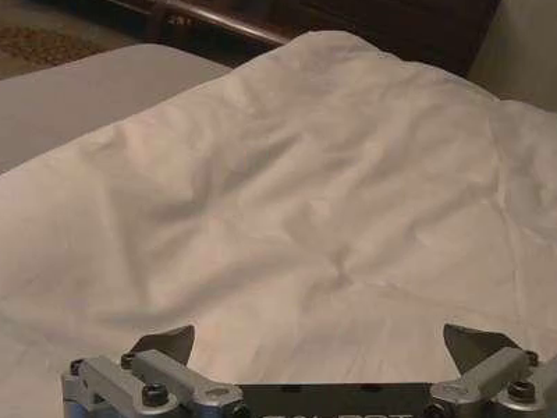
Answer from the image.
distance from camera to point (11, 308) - 32.8cm
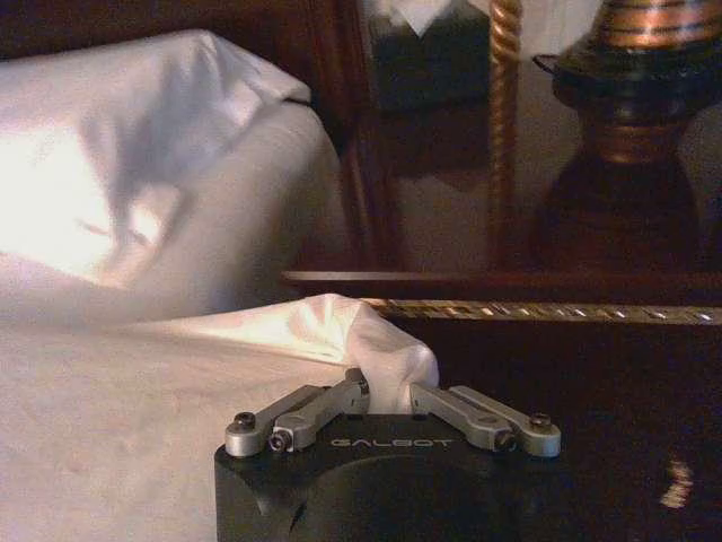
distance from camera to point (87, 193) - 44.9cm
